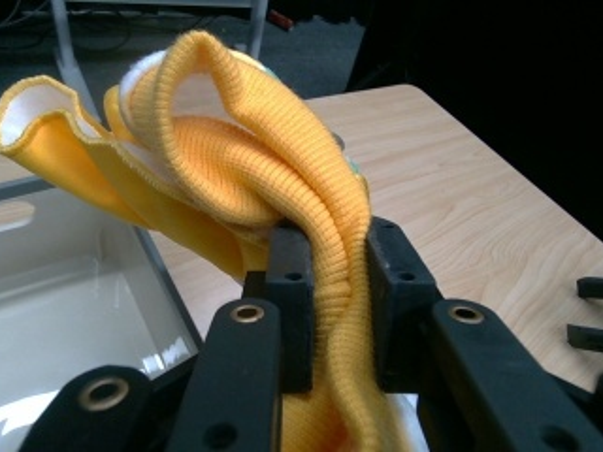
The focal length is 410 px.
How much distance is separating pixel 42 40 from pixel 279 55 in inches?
41.15

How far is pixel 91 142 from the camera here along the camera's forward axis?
11.1cm

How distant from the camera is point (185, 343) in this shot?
234 mm

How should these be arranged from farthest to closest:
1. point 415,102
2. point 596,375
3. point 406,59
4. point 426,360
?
point 406,59 → point 415,102 → point 596,375 → point 426,360

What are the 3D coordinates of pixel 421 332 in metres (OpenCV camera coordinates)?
(0.023, 0.020, 0.079)

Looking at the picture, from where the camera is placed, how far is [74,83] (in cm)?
141.6

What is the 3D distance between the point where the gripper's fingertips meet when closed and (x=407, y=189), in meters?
0.402

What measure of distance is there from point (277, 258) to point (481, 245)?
430 mm

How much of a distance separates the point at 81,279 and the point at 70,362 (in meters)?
0.066

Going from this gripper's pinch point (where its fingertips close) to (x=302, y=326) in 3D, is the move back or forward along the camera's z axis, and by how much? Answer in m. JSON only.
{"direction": "back", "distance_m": 0.036}

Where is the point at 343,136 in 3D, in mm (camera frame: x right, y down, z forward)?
(55, -116, 532)

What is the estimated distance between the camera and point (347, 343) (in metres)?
0.086

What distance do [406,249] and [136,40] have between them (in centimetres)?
202.8

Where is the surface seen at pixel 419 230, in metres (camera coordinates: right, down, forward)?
(0.129, 0.005, 0.453)

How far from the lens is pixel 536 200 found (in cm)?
54.9

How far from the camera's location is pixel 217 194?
0.095 metres

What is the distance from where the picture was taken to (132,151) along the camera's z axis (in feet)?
0.344

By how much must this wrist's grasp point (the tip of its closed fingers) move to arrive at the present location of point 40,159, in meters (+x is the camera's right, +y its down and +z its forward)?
(-0.081, -0.027, 0.000)

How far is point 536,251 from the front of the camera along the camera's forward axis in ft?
1.575

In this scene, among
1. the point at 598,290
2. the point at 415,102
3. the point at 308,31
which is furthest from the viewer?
the point at 308,31

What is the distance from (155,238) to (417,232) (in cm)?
27.1

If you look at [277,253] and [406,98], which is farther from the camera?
[406,98]

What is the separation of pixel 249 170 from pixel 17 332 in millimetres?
279

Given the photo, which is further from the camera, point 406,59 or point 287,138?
point 406,59

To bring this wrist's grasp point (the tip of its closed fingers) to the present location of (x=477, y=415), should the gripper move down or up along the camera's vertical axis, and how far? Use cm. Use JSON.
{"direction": "down", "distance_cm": 1.7}

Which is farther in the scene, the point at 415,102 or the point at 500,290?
the point at 415,102

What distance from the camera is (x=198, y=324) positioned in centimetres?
31.8
